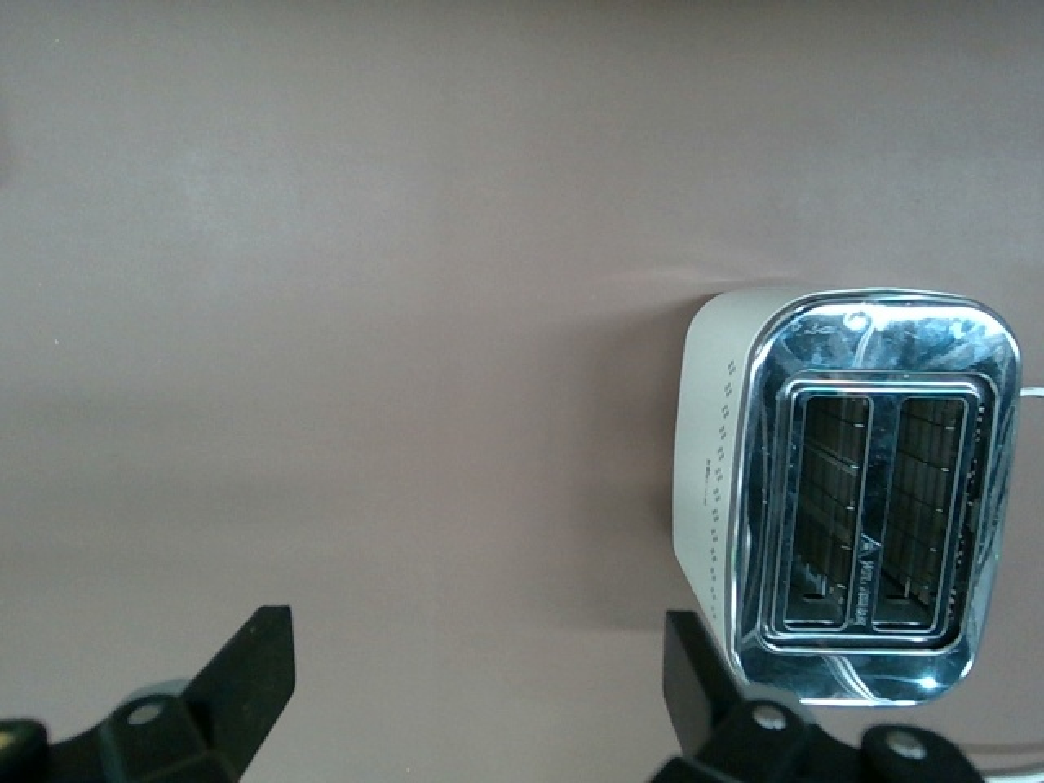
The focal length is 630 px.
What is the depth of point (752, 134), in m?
0.49
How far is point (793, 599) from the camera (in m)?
0.37
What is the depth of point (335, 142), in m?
0.49
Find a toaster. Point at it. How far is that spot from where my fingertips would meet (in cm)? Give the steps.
Where the fingertips would meet: at (484, 623), depth ≈ 16.4 cm
Toaster: at (845, 436), depth ≈ 36.0 cm
Ahead = object depth - fingertip depth = 36.0 - 16.4 = 19.6 cm
Right of the fingertips ≈ 19.4 cm
Down from the fingertips ≈ -3.6 cm
Total distance = √(ahead² + right² + down²) = √(19.6² + 19.4² + (-3.6)²) = 27.8 cm
